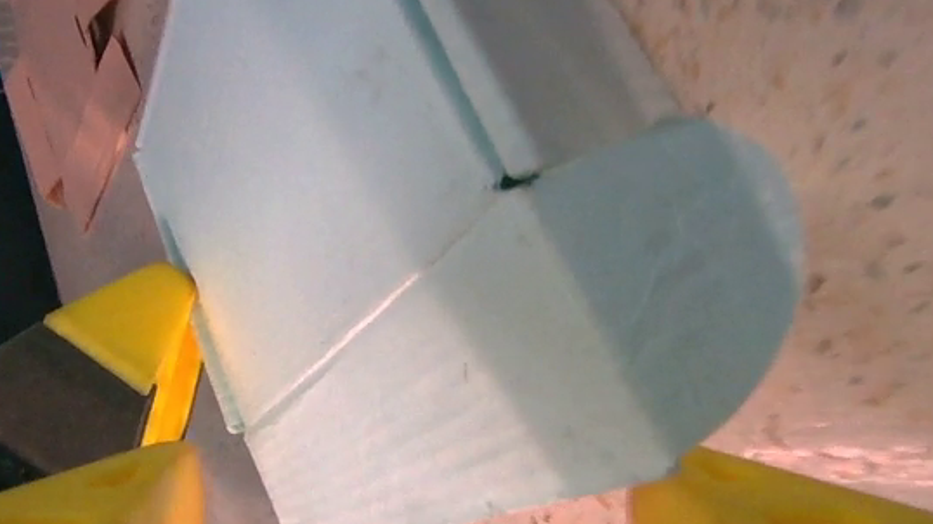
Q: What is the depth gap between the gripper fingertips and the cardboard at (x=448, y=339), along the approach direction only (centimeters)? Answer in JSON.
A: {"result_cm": 1.9}
